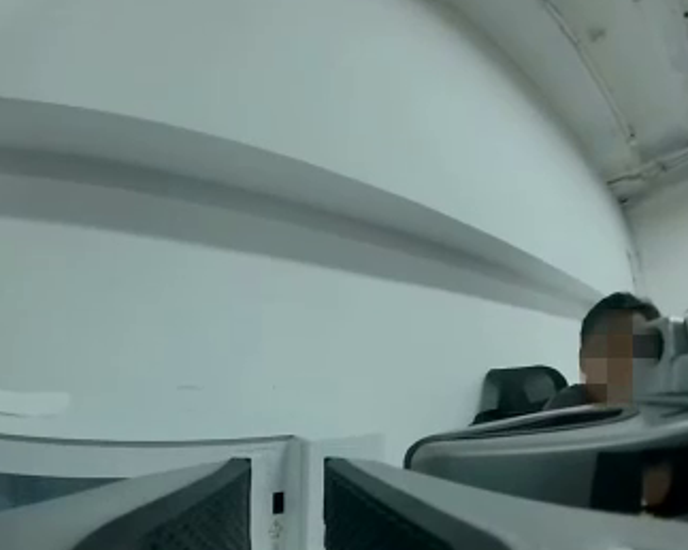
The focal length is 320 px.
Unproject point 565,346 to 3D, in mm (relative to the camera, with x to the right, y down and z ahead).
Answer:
(1258, 377, 1638)

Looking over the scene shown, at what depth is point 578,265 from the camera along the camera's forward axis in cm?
157.3

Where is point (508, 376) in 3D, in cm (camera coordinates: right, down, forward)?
(60.0, 35.4, 108.4)

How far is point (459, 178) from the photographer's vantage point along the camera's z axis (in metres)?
0.977

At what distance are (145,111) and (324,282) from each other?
0.526m

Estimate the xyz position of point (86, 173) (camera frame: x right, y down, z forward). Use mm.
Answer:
(-508, -216, 515)

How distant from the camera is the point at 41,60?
0.365m

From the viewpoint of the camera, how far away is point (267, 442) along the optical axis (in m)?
0.272

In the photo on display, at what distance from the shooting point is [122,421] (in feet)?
1.488

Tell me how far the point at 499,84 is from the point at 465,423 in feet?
5.741

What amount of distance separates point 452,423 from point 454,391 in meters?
0.101

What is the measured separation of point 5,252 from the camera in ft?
1.297

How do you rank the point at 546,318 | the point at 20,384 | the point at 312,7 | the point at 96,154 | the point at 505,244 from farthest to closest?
the point at 546,318 > the point at 505,244 > the point at 312,7 > the point at 96,154 > the point at 20,384

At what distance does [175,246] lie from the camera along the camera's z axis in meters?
0.593

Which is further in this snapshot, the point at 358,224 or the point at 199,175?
the point at 358,224

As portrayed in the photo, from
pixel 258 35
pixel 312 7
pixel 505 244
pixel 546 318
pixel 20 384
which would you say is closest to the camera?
pixel 20 384

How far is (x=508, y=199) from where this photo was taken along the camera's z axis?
1.175 metres

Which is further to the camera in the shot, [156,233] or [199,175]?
[199,175]

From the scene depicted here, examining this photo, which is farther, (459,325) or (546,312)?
(546,312)

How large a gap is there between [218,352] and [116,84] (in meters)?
0.541

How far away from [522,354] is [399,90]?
1.140 metres

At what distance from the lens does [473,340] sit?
3.591ft

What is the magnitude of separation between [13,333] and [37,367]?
0.245 ft
